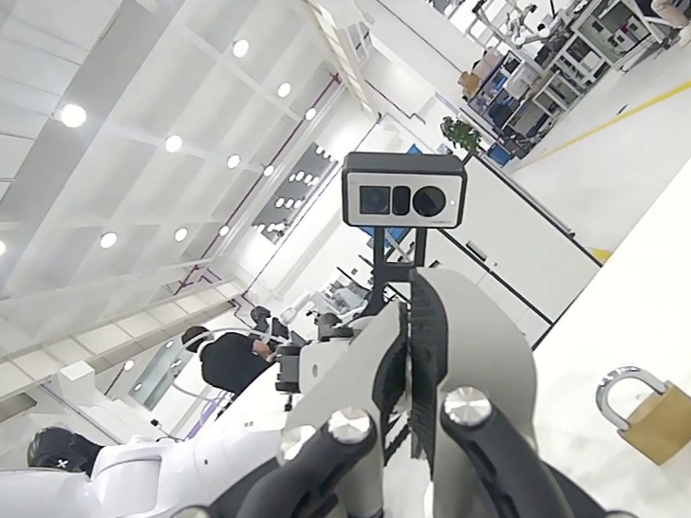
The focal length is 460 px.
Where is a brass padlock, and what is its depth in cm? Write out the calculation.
Position in the image: (669, 417)
Opposite edges: (625, 438), (668, 382)
Size in pixels = sqrt((668 - 625)^2 + (438 - 382)^2) = 71 px
True size ≈ 4.2 cm
Distance from the camera = focal length * true size / size in pixels = 460 * 4.2 / 71 = 27.2 cm
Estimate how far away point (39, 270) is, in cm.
442.8
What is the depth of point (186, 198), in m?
5.744
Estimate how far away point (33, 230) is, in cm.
409.8
